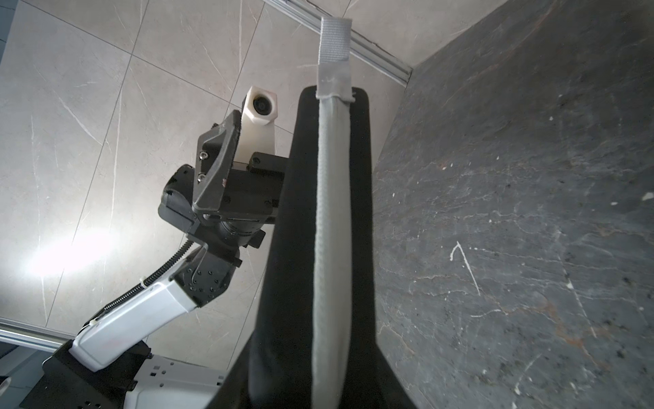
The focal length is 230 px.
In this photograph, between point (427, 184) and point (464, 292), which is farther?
point (427, 184)

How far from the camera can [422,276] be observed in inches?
13.24

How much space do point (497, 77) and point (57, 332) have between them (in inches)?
43.53

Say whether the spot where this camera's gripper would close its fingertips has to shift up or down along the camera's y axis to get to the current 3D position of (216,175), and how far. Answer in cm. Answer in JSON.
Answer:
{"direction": "up", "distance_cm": 7.3}

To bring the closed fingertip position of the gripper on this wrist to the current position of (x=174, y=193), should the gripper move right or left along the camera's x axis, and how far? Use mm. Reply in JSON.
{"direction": "left", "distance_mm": 168}

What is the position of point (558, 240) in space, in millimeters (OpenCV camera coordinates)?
(217, 30, 203)

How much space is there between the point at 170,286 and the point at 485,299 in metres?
0.364

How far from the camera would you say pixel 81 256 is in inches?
23.65

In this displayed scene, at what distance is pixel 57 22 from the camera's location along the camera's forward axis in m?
0.537

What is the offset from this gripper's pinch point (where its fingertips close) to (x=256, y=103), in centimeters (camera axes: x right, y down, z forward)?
(-6.3, -15.2, 15.1)

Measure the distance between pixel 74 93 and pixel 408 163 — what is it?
807mm

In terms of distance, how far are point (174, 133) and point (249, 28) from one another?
32.8 centimetres

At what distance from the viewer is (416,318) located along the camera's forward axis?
1.052 feet

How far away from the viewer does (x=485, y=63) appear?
0.365m

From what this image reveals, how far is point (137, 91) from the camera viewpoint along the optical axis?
0.581m

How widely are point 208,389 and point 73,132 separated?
2.133 feet

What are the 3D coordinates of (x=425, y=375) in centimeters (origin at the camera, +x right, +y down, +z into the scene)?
(13.5, 19.4, 28.0)

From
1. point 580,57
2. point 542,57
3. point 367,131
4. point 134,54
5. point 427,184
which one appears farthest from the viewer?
point 134,54

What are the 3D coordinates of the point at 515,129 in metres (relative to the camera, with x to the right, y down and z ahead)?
(0.244, -0.086, 0.277)

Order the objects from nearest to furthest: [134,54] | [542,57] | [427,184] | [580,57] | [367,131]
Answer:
[367,131]
[580,57]
[542,57]
[427,184]
[134,54]

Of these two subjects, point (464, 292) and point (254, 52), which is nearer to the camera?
point (464, 292)

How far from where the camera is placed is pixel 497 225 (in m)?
0.259

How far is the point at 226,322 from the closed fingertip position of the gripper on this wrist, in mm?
704

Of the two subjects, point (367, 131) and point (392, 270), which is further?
point (392, 270)

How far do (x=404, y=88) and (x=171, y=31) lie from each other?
2.124 ft

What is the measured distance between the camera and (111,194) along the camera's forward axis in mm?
597

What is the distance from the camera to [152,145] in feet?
1.976
